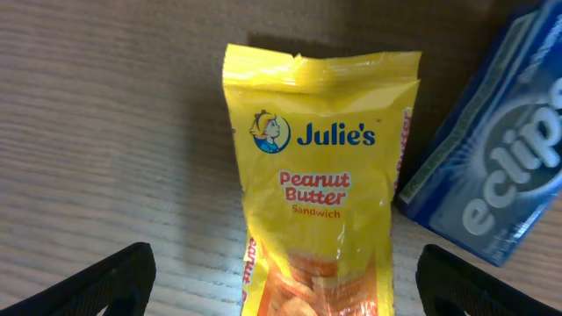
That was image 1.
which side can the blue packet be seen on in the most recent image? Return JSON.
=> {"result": "right"}
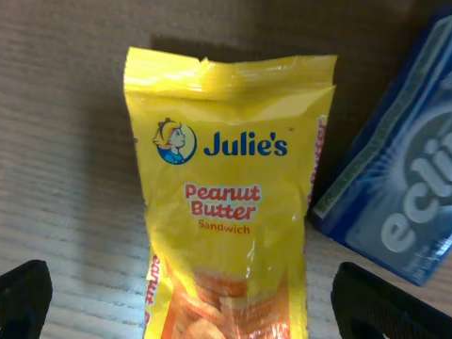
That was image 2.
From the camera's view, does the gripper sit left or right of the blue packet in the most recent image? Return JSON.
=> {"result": "left"}
